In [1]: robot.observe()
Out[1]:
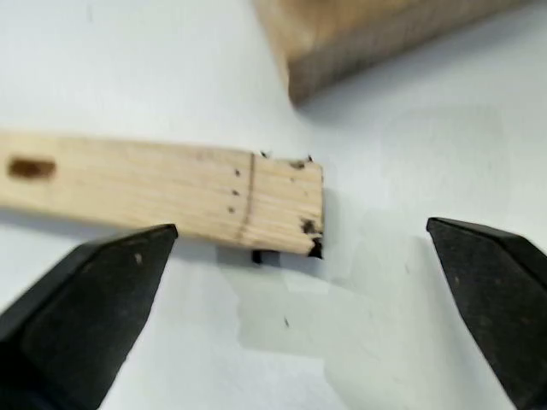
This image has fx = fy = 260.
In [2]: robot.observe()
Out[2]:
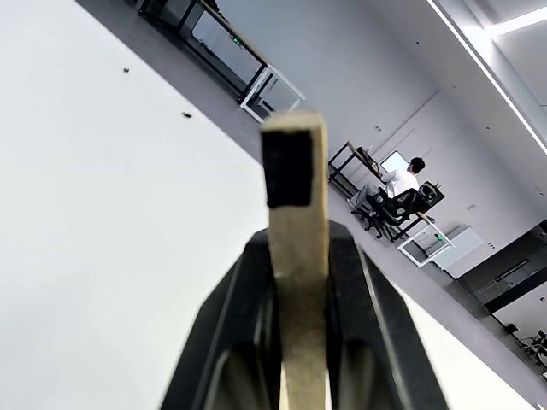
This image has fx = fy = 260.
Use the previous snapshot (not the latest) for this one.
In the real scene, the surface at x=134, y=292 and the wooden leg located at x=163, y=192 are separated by 4.7 cm, point to point.
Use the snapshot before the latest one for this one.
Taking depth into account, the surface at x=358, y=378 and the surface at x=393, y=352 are 1.8 cm apart.
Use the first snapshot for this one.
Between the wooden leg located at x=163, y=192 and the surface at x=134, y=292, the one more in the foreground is the surface at x=134, y=292.
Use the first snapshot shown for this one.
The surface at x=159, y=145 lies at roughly 11.2 cm from the camera.
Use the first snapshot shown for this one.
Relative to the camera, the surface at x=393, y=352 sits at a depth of 10.5 cm.
